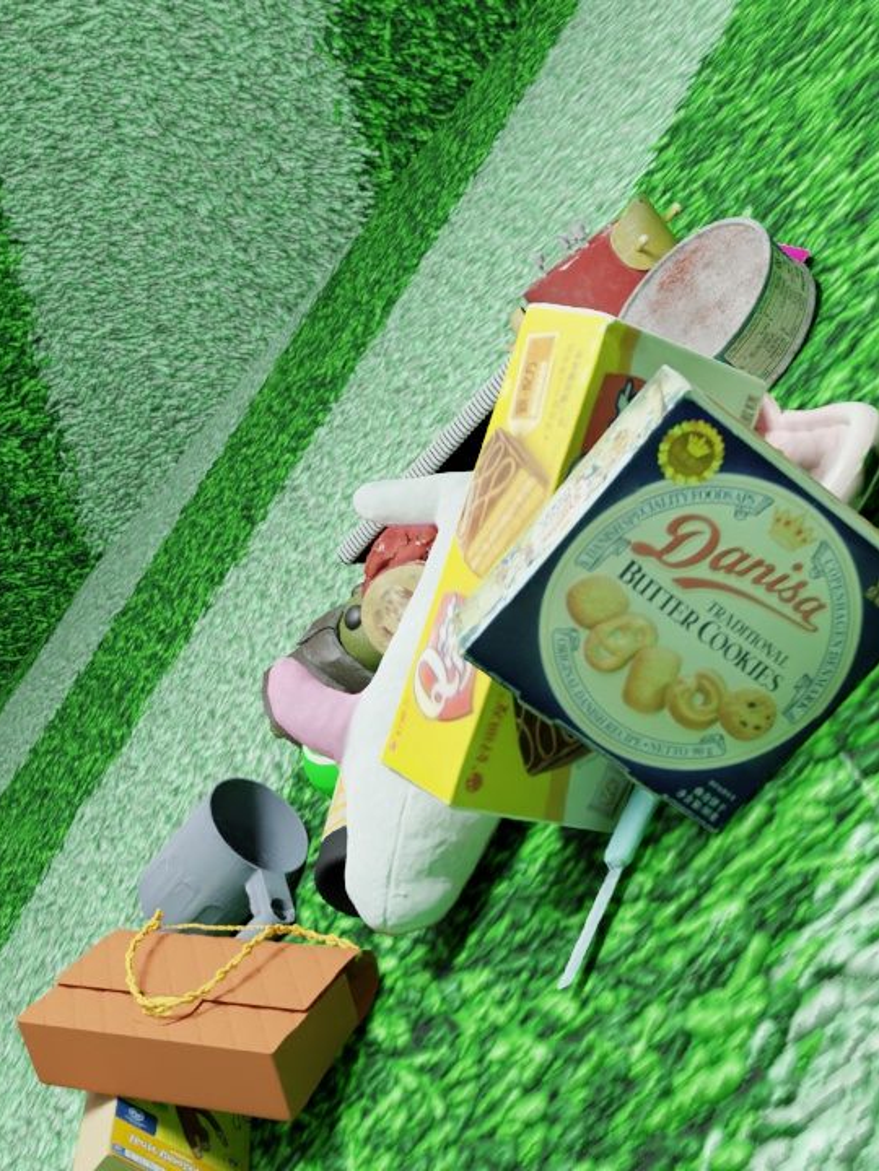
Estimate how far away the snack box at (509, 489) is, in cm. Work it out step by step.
Edges: (652, 335), (482, 812)
Real size ≈ 23.8 cm
Size in pixels = √((652 − 482)² + (812 − 335)²) = 506 px
Focal length ≈ 1490 px
Depth = focal length × real size / size in pixels = 1490 × 23.8 / 506 = 70.1 cm
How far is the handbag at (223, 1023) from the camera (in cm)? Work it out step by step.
Edges: (32, 1003), (340, 1051)
Real size ≈ 17.5 cm
Size in pixels = √((340 − 32)² + (1051 − 1003)²) = 312 px
Depth = focal length × real size / size in pixels = 1490 × 17.5 / 312 = 83.6 cm
